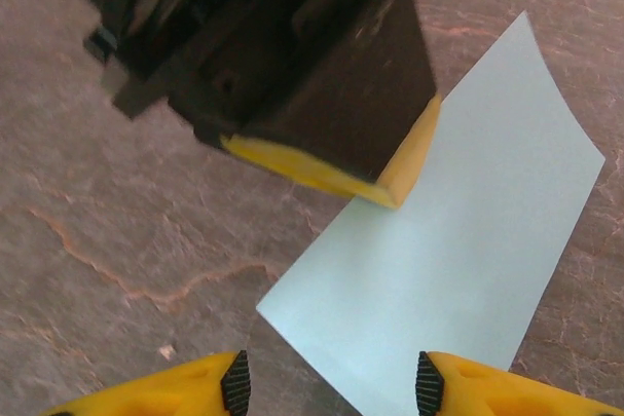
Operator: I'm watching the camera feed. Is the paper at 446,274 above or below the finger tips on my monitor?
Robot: above
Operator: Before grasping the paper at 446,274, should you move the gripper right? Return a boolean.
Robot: true
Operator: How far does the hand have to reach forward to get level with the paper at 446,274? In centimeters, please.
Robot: 6.1
